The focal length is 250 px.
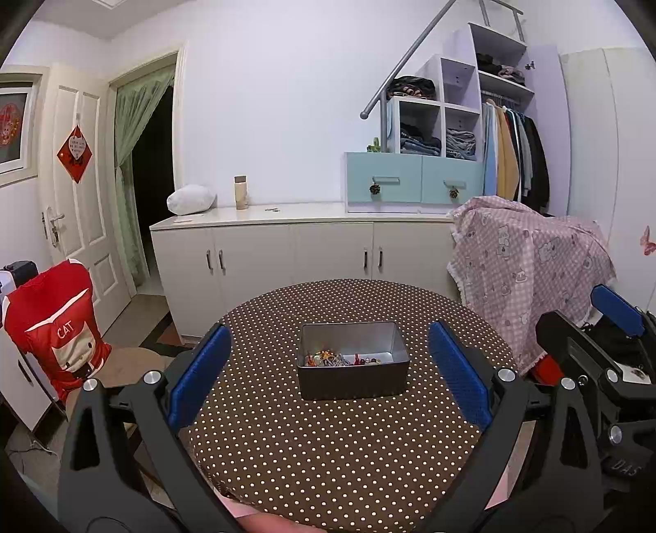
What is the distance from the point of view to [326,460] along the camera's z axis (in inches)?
8.35

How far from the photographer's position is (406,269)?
3.874 feet

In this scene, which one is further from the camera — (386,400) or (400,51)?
(400,51)

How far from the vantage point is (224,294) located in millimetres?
1214

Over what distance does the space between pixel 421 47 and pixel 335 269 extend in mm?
1546

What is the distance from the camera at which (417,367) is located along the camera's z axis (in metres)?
0.351

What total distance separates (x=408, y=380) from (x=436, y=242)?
3.061 ft

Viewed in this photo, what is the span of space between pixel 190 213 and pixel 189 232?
0.306 m

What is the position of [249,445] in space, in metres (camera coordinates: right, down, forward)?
(-0.095, 0.227, 0.224)

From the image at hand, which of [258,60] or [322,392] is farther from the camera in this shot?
[258,60]

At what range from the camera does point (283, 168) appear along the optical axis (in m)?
1.466

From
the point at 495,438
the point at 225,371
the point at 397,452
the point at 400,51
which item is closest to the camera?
the point at 495,438

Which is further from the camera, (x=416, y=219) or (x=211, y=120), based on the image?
(x=211, y=120)

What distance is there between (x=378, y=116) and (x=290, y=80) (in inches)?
23.13

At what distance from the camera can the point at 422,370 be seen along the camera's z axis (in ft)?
1.133

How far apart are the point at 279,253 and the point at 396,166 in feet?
2.242

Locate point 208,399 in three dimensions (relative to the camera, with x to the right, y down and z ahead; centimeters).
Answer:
(-17.1, 20.6, 28.4)

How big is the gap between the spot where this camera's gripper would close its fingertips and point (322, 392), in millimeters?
215

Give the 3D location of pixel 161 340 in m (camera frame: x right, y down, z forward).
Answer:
(-1.116, 0.580, 1.340)

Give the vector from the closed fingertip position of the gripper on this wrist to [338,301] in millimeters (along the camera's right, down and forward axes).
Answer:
(20, 71, 428)

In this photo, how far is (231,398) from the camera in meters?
0.293

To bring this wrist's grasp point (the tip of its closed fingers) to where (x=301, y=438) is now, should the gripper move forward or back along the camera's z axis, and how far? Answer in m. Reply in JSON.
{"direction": "forward", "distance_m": 0.110}

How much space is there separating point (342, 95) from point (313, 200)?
68.6cm

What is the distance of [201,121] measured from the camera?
4.421ft

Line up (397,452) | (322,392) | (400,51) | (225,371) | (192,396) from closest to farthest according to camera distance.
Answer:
(192,396), (397,452), (322,392), (225,371), (400,51)

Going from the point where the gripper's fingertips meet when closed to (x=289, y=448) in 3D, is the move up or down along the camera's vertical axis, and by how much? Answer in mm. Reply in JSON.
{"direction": "down", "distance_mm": 191}

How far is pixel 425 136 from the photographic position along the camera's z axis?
1241 mm
